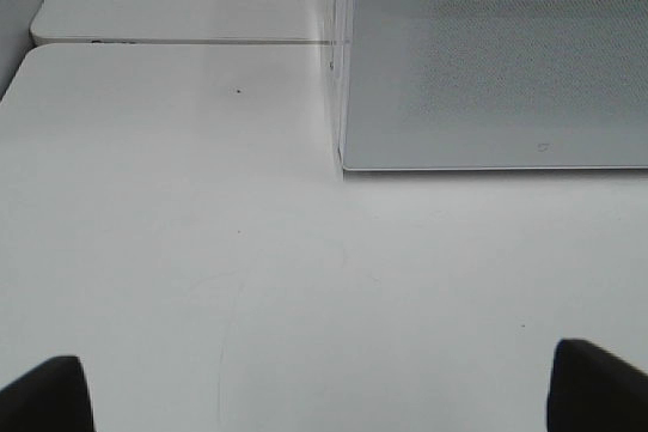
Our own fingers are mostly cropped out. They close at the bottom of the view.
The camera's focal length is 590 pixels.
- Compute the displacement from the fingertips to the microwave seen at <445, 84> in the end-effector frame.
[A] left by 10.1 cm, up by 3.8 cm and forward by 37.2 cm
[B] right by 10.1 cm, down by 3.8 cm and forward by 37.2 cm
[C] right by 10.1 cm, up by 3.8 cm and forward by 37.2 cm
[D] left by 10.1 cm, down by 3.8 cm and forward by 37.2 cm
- C
